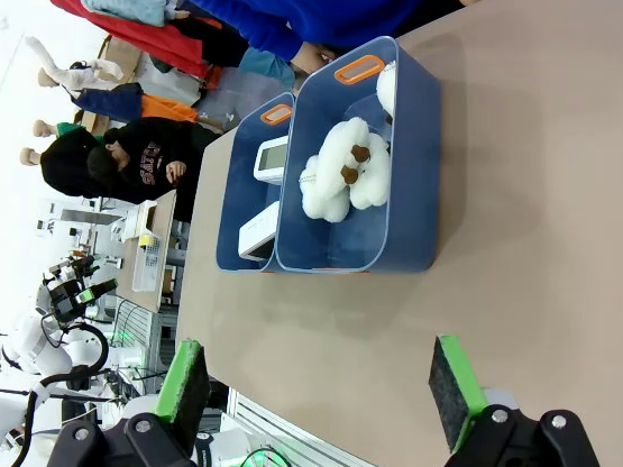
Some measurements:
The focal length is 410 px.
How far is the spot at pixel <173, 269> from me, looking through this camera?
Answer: 1984 mm
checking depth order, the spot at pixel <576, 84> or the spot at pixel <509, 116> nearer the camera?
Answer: The spot at pixel <576, 84>
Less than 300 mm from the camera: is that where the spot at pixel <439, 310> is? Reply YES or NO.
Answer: NO
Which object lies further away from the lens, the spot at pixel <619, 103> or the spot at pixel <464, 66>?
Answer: The spot at pixel <464, 66>
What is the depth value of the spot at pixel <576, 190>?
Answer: 326 mm
